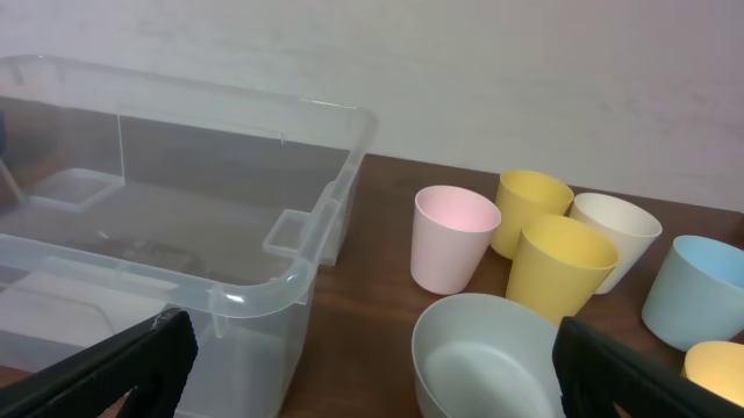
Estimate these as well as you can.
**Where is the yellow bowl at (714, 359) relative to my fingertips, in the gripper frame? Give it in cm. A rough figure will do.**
It's 25 cm right, 14 cm down and 13 cm forward.

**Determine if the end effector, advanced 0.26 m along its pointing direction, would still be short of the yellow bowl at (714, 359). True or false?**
False.

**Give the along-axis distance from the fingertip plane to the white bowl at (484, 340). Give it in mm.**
I'd say 160 mm.

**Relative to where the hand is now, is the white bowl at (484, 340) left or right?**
Going by the photo, right.

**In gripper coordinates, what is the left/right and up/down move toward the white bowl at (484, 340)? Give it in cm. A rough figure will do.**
The alignment correction needed for the white bowl at (484, 340) in the gripper's own frame is 9 cm right and 15 cm down.

